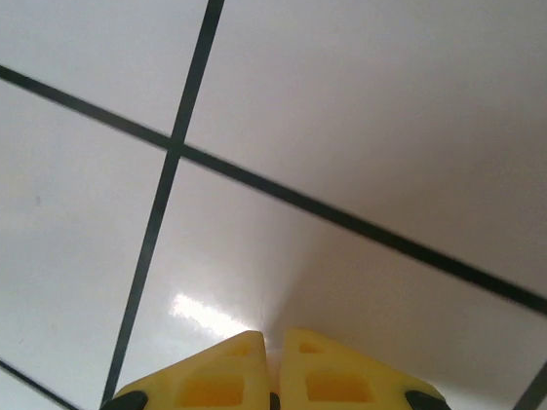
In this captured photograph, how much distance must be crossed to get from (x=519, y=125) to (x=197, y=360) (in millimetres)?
78

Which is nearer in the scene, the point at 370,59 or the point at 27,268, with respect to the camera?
the point at 370,59

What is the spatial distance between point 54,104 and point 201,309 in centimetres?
7.1

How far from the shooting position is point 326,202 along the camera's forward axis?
9.0cm

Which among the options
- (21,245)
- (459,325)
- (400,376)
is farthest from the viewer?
(21,245)

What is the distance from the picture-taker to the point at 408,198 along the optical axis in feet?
0.279

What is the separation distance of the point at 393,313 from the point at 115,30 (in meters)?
0.098

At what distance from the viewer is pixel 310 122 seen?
0.288ft

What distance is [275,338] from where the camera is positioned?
0.083 meters

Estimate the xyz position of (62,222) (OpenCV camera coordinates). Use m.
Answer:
(-0.063, 0.005, 0.114)

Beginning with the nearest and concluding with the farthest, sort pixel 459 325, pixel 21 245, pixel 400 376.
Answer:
pixel 400 376 < pixel 459 325 < pixel 21 245

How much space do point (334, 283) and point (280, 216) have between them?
21mm

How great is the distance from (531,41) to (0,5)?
13.1 centimetres

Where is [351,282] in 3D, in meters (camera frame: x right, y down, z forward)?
(0.019, 0.019, 0.092)

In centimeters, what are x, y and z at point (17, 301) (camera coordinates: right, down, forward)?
(-8.7, 3.3, 12.7)

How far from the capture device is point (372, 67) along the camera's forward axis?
0.268ft

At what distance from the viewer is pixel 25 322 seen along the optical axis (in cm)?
12.8

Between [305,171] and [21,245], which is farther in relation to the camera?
[21,245]

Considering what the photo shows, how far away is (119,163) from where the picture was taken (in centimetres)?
10.4

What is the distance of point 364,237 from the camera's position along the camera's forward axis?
89 millimetres

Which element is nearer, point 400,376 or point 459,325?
point 400,376

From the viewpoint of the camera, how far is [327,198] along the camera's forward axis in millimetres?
90
